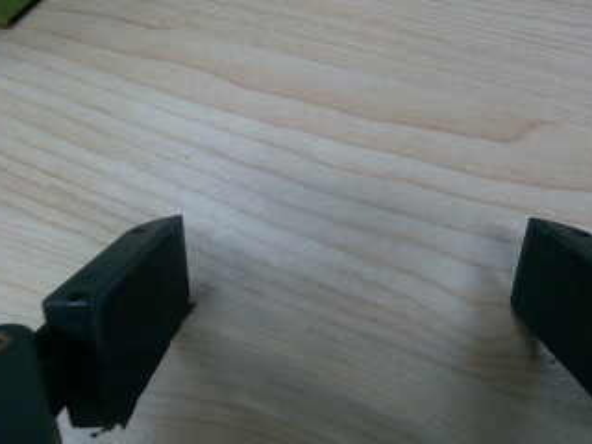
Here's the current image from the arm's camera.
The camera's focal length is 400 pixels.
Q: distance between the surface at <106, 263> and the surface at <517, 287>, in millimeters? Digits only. 90
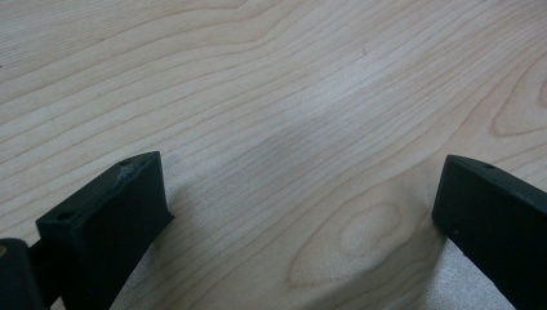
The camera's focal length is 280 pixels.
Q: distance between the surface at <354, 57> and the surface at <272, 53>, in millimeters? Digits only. 36
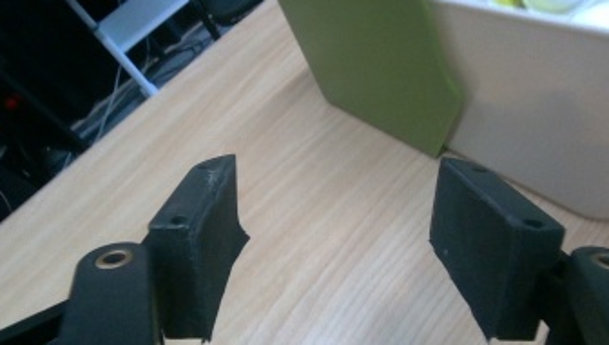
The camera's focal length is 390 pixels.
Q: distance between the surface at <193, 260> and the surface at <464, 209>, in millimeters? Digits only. 61
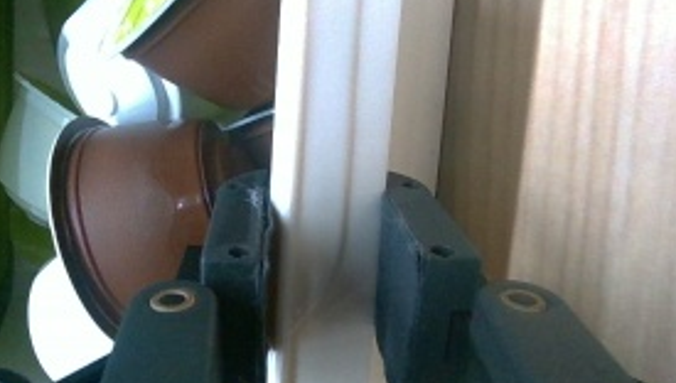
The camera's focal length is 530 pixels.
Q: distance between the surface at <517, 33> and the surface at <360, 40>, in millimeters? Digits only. 55
